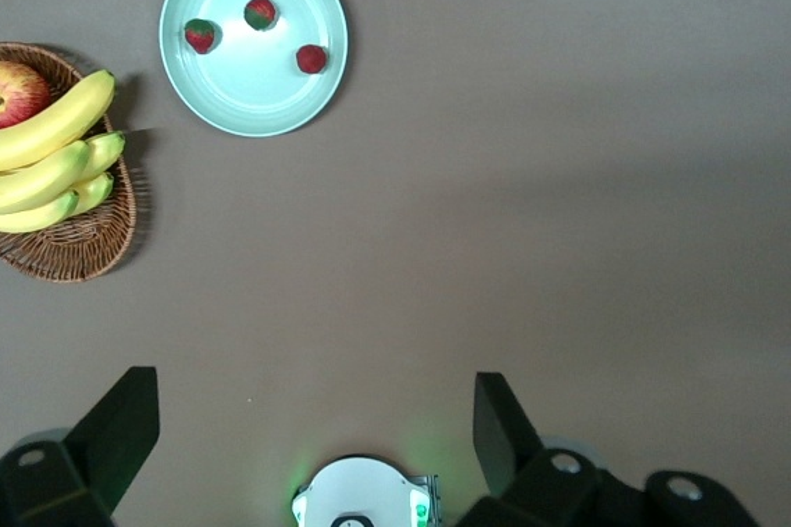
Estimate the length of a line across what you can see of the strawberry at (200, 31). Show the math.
Actual size ≈ 3.5 cm
Edge pixels: (200, 18), (200, 53)
Size in the image = 53 - 18 = 35 px
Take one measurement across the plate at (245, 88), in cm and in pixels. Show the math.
Actual size ≈ 19.7 cm
Edge pixels: (159, 38), (346, 38)
Size in the image = 346 - 159 = 187 px
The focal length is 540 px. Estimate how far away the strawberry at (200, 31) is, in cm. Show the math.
Distance from the camera = focal length · actual size / size in the image = 540 · 3.5 / 35 = 54.0 cm
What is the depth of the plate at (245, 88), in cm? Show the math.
Distance from the camera = focal length · actual size / size in the image = 540 · 19.7 / 187 = 56.9 cm
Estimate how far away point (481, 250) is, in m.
0.633
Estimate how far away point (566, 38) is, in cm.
56.5
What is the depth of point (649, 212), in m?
0.611
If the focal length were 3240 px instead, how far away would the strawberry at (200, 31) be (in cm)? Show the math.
Distance from the camera = focal length · actual size / size in the image = 3240 · 3.5 / 35 = 324.0 cm
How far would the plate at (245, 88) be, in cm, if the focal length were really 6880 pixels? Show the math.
Distance from the camera = focal length · actual size / size in the image = 6880 · 19.7 / 187 = 724.8 cm
